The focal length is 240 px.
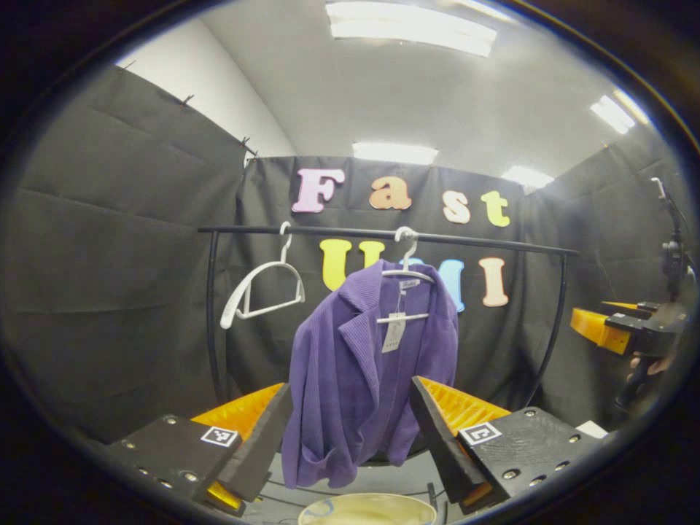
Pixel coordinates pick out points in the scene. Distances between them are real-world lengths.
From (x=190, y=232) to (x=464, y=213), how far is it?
1404 mm

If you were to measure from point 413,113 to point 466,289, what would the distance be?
2.37 m

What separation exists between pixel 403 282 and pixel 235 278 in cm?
99.9

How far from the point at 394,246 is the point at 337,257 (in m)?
0.32

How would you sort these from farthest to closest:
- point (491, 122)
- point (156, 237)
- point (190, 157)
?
1. point (491, 122)
2. point (190, 157)
3. point (156, 237)

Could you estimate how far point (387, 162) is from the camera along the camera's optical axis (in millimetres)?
1371

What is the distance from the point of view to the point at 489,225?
3.469 ft

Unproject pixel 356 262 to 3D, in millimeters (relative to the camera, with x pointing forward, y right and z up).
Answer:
(1276, 38, 2)

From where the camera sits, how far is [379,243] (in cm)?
127.4

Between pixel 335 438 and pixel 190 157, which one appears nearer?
pixel 335 438

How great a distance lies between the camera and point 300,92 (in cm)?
188.8

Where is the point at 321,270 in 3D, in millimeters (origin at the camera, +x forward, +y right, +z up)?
(1252, -152, -51)

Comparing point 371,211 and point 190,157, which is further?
point 371,211

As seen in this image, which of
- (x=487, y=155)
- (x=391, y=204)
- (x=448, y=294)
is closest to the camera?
(x=448, y=294)

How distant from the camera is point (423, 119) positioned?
216.6cm

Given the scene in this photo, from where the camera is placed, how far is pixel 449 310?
48.0 centimetres

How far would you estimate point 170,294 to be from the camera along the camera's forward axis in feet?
2.57

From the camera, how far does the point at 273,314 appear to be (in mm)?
1172

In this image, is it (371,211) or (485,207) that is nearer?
(485,207)

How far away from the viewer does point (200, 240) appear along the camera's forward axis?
1.00 meters

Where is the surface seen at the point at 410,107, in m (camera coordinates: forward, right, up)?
(2.004, 0.691, 1.979)

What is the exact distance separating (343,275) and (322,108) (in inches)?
93.67

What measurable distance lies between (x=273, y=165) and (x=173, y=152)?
0.71 metres
